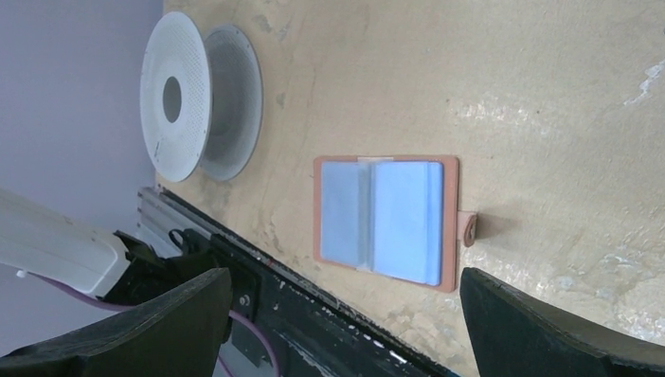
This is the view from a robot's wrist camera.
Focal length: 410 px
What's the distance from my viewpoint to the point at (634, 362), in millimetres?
60
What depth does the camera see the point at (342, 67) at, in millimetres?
388
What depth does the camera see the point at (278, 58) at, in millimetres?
458
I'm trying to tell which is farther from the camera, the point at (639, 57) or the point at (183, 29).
point at (183, 29)
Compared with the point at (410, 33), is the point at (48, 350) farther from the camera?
No
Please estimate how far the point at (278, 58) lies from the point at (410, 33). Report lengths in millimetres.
176
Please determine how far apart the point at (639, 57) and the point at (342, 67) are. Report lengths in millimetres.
235
